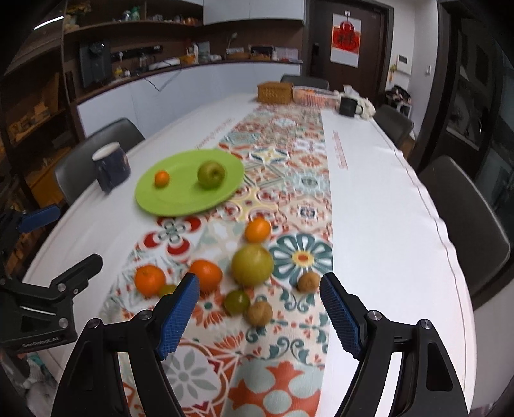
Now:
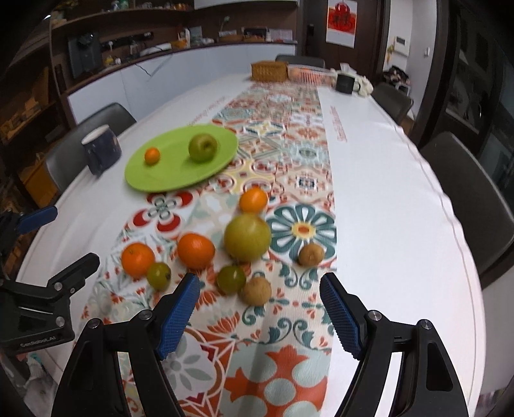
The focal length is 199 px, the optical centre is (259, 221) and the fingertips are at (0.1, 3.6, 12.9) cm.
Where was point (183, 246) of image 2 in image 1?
[194, 271]
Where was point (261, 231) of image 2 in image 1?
[264, 258]
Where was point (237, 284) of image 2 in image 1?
[242, 307]
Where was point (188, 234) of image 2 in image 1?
[198, 261]
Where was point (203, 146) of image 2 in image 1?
[212, 173]
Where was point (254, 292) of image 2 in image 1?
[257, 314]
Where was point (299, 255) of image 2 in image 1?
[298, 282]
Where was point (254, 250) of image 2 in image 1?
[257, 276]
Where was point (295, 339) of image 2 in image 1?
[292, 356]
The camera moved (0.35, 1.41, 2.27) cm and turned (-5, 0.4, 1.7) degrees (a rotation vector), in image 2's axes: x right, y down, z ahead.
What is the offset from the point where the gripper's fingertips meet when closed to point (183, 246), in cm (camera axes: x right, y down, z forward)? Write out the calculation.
Match in image 1: (194, 271)
Lens distortion: small
With the camera's turn undone = (194, 271) rotated by (5, -0.4, -1.7) degrees = (195, 255)
Disparity in x = 195 - 183 = 12 px
Pixels from centre = 195 - 259 = -64 px
Depth = (focal length * move right - pixels from centre * move ahead) / disparity = (199 * 0.35 - (-64) * 2.27) / 12 = (69.65 - (-145.28)) / 12 = 214.93 / 12 = 17.9 cm
Right of the camera ~ -7.3 cm
Down from the camera ~ 2.4 cm
From the fingertips = (right, down, depth) - fingertips = (-7.3, 2.4, 17.9) - (0.1, 3.6, 12.9) = (-7.4, -1.2, 5.0) cm
Between the fingers? no
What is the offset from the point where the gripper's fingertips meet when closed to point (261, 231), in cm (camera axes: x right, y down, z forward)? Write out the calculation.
Match in image 1: (264, 258)
Lens distortion: small
With the camera's turn undone = (264, 258) rotated by (5, -0.4, -1.7) degrees = (263, 240)
Disparity in y = 240 - 231 = 9 px, too small to triangulate
Estimated depth ~ 18.8 cm
Right of the camera = (x - centre x) * depth / focal length = (261 - 259) * 18.8 / 199 = 0.2 cm
Down from the camera = (y - centre y) * depth / focal length = (231 - 221) * 18.8 / 199 = 0.9 cm
From the fingertips = (right, down, depth) - fingertips = (0.2, 0.9, 18.8) - (0.1, 3.6, 12.9) = (0.1, -2.7, 5.9) cm
Between the fingers? no
